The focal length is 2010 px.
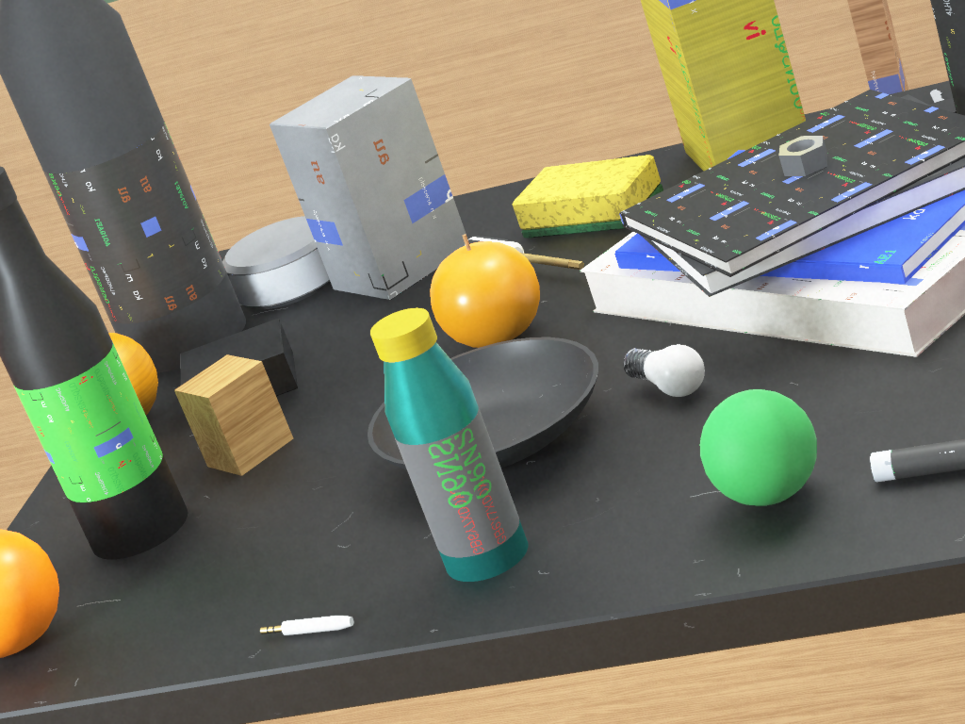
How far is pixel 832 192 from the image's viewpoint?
3.703 feet

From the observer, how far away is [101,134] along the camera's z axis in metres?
1.313

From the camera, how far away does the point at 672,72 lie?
1.371 metres

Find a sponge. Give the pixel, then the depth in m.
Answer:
(585, 196), 1.351 m

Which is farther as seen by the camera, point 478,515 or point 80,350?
point 80,350

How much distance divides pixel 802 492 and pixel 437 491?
0.179 m

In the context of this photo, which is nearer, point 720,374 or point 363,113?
point 720,374

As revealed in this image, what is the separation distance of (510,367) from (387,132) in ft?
0.805

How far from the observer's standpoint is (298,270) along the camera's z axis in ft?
4.631

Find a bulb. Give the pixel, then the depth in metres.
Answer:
(667, 369), 1.098 metres

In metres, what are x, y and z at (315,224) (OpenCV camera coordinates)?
(-0.116, -0.095, 1.392)

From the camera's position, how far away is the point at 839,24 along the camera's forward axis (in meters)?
3.726

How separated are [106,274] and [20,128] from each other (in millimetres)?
3764

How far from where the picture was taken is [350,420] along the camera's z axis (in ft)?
4.011

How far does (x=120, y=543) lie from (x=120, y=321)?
0.876 ft

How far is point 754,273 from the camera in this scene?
3.679 feet

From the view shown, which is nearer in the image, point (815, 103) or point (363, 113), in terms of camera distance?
point (363, 113)

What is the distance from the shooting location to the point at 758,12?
1.308 m

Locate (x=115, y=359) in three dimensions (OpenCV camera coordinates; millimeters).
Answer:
(-207, -1, 1131)
